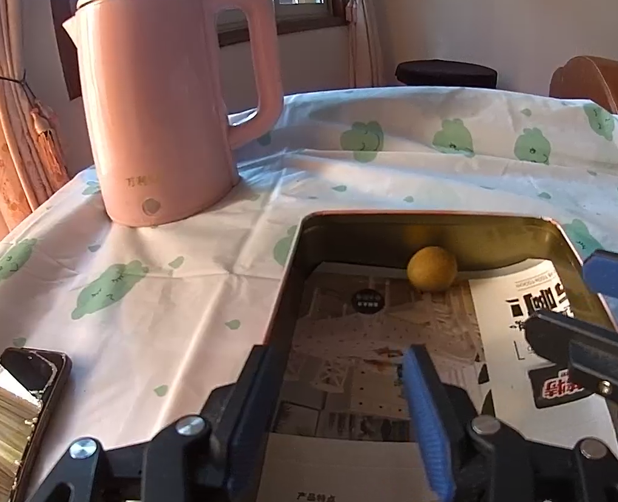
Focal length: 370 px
How far does the camera sit from the pink kettle near [173, 101]?
273 millimeters
Which has more distance from the camera: the spot at pixel [451, 481] or the metal tray near [476, 227]?
The metal tray near [476, 227]
Is the spot at pixel [526, 501] nearer the camera than the spot at pixel [166, 94] is?
Yes
Between the spot at pixel [98, 339] and the spot at pixel [237, 251], which is nearer the lens?
The spot at pixel [98, 339]
